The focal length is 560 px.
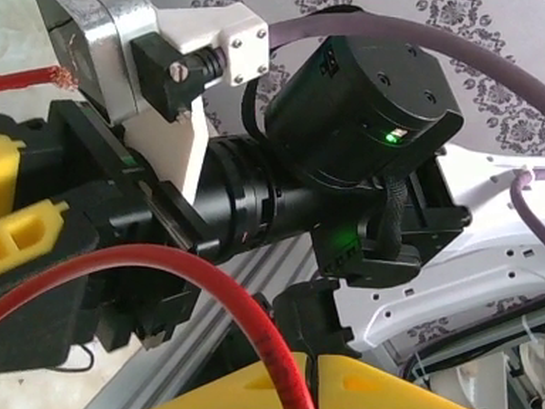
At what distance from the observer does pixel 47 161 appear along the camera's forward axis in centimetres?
20.7

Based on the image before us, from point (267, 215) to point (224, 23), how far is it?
0.099 meters

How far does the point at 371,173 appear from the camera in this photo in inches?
9.47

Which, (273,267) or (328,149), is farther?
(273,267)

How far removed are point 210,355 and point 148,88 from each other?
44.3 cm

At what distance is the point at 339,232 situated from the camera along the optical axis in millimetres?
286

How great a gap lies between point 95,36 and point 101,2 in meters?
0.012

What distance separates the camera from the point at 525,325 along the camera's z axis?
2.476 ft

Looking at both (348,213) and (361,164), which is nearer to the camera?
(361,164)

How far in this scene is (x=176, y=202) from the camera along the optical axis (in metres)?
0.201

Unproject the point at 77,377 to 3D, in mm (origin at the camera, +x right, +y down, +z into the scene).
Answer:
(-152, 134, 450)

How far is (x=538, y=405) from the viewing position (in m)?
1.323

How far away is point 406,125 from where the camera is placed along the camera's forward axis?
0.212 metres

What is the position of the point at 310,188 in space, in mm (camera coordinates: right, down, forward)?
(17, -8, 256)

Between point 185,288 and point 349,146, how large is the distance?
8.4cm

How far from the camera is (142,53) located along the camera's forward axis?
0.542ft

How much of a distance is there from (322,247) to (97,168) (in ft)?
0.443

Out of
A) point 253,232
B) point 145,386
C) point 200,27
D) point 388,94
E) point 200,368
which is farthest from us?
point 200,368

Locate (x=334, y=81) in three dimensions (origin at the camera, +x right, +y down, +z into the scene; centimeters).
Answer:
(2.4, -4.7, 21.2)

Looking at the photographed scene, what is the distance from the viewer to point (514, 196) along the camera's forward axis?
331mm

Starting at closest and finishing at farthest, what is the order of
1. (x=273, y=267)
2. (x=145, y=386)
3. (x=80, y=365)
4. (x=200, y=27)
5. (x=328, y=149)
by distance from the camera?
(x=200, y=27)
(x=328, y=149)
(x=80, y=365)
(x=145, y=386)
(x=273, y=267)

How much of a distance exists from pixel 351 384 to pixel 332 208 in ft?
0.652

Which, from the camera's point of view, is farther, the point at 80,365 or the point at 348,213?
the point at 80,365
